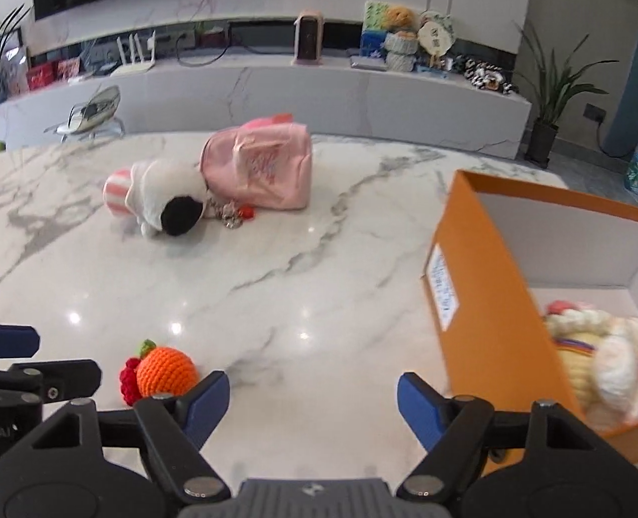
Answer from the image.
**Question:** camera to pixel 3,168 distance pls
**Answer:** Depth: 51.5 cm.

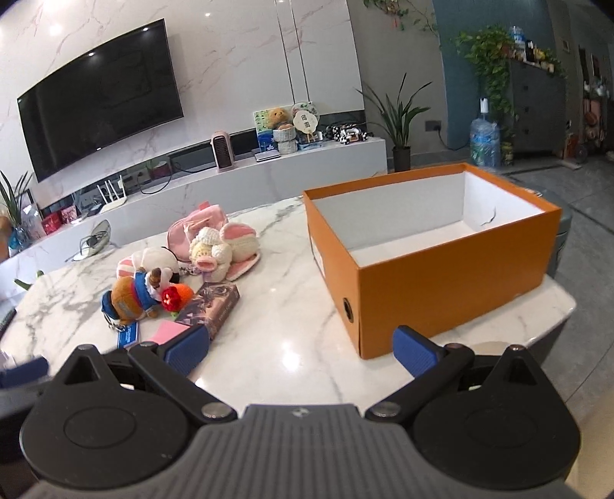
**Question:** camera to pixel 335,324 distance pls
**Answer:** Depth: 33.5 cm.

